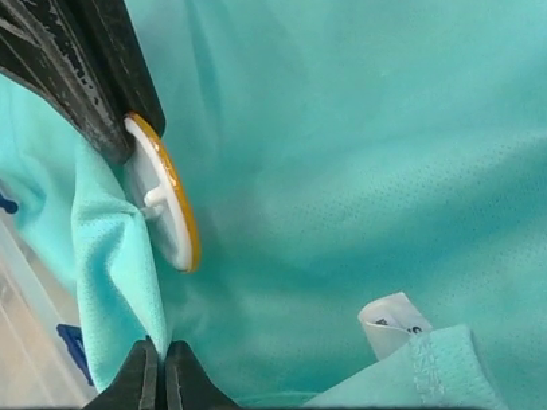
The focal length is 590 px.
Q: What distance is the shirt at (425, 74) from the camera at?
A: 20.0 centimetres
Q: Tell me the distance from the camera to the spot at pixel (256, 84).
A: 23.2 centimetres
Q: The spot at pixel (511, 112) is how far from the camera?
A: 17.9 centimetres
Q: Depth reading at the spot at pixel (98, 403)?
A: 9.2 centimetres
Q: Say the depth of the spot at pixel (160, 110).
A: 14.6 centimetres
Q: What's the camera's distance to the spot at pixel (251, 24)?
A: 24.5 centimetres
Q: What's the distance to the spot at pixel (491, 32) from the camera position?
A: 19.4 centimetres
